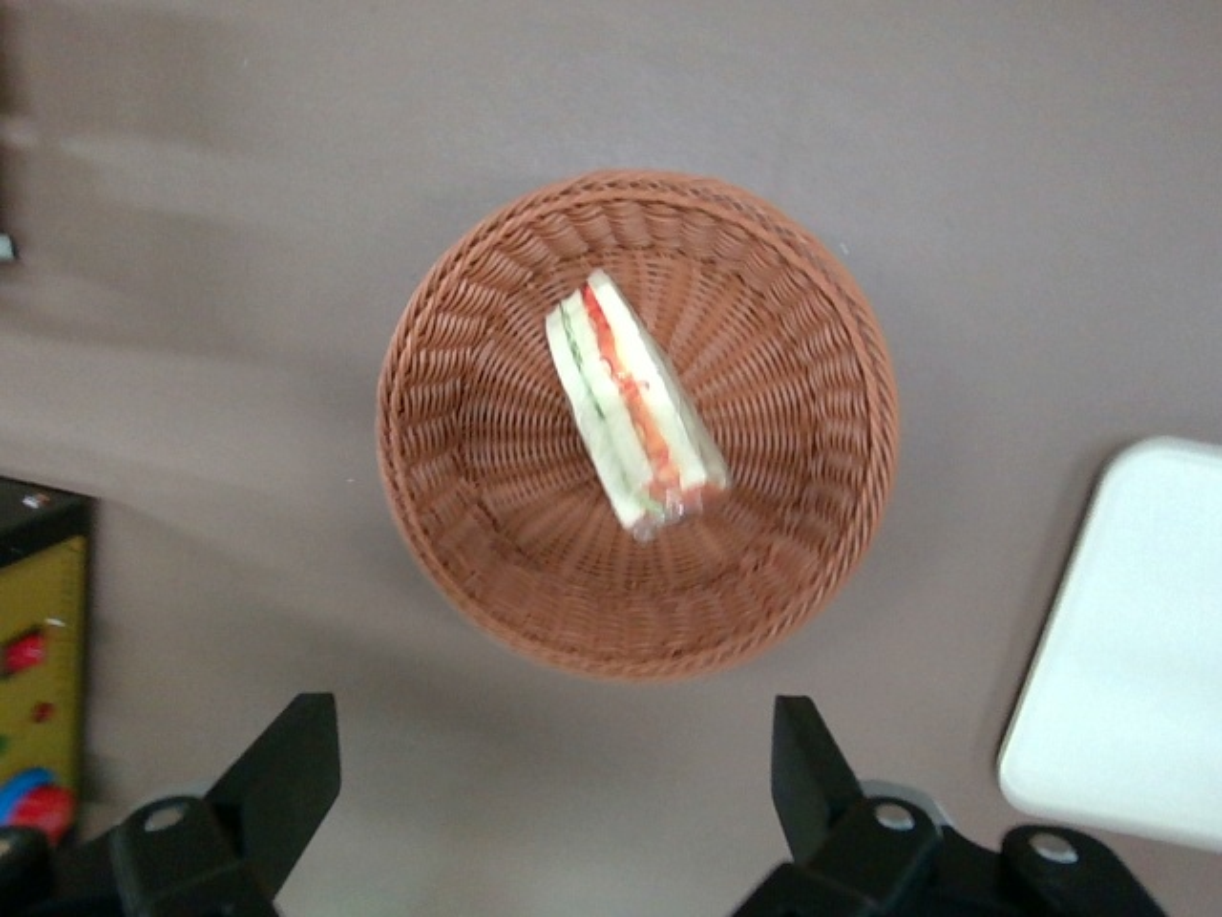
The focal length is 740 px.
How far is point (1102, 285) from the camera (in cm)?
43.6
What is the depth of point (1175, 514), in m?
0.47
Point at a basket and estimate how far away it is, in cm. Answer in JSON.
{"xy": [766, 325], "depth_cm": 43.7}
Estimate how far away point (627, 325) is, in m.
0.38
